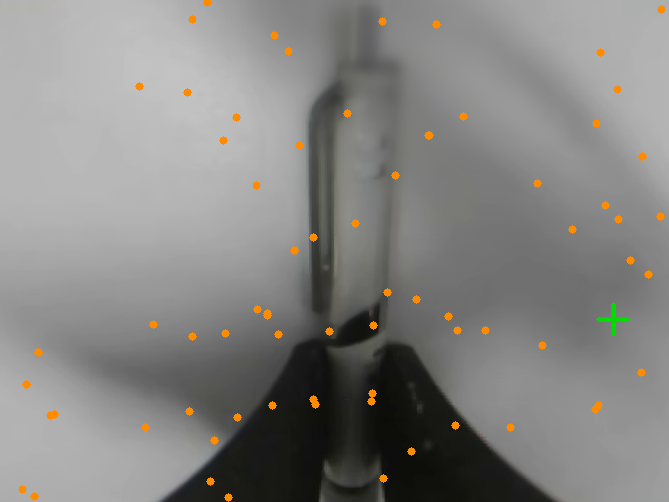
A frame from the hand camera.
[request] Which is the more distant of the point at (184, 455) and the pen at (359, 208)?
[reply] The point at (184, 455).
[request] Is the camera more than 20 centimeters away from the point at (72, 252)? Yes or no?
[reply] no
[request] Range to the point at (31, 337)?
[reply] I'd say 11.0 centimeters.
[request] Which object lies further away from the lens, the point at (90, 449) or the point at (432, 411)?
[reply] The point at (90, 449), it's more distant.
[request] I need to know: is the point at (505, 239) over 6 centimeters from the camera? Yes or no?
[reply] yes
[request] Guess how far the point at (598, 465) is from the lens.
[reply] 12.7 centimeters from the camera.
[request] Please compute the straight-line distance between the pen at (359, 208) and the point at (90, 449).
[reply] Estimated: 7.5 centimeters.
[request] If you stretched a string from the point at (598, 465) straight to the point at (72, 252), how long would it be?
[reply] The distance is about 11.6 centimeters.
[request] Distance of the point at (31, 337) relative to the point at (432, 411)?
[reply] It comes to 7.5 centimeters.
